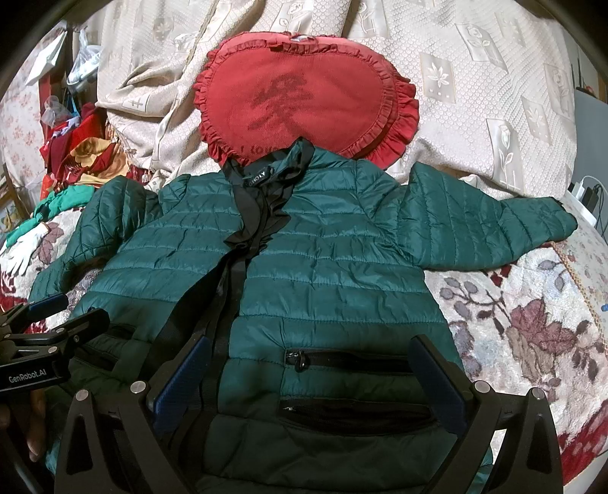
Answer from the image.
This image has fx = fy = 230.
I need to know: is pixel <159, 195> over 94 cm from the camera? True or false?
False.

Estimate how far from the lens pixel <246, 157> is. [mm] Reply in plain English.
Along the camera's viewing axis, pixel <246, 157> is 405 mm out.

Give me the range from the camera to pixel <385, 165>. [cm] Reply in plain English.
The depth of pixel <385, 165> is 40.7 cm.

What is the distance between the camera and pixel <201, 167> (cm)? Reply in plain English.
Pixel <201, 167> lies at roughly 45.6 cm from the camera.

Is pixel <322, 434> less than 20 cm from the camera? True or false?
True.

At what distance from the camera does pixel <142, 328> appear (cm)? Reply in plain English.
The range from the camera to pixel <142, 328> is 18.5 cm.

